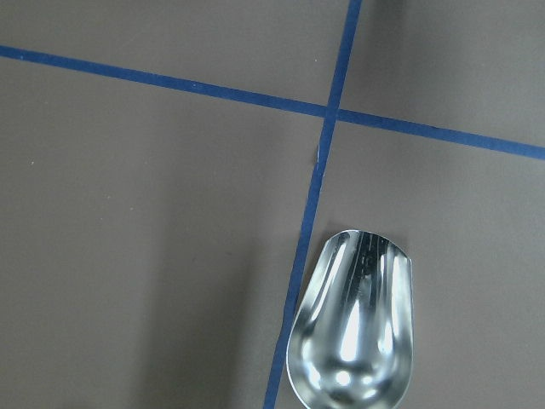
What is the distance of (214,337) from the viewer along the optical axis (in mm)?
352

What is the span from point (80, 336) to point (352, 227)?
266 mm

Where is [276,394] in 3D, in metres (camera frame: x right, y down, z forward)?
(0.002, 0.170, 0.348)

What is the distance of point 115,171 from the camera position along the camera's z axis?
13.98 inches

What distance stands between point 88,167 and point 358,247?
25.0 centimetres

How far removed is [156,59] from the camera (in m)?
0.349

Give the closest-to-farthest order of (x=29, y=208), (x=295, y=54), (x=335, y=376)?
1. (x=335, y=376)
2. (x=295, y=54)
3. (x=29, y=208)

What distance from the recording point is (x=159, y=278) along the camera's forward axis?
0.354 meters

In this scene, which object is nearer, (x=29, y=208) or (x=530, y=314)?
(x=530, y=314)

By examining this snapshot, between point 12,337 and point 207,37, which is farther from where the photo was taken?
point 12,337

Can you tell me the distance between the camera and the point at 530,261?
328 mm

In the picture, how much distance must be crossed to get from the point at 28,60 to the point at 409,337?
41.3 cm

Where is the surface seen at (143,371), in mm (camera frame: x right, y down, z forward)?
(-118, 152, 357)

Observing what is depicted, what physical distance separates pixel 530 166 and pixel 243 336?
0.283 metres

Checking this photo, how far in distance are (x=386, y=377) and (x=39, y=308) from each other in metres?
0.313

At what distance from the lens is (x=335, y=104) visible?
1.107 feet

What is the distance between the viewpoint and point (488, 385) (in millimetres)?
333

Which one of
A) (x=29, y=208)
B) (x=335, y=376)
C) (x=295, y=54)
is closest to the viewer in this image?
(x=335, y=376)

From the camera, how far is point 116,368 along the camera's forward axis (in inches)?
14.15

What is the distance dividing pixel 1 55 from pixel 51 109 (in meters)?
0.070

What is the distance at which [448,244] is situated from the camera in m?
0.333

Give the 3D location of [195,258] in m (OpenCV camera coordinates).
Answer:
(-0.070, 0.049, 0.351)

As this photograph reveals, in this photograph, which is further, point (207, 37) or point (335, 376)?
point (207, 37)
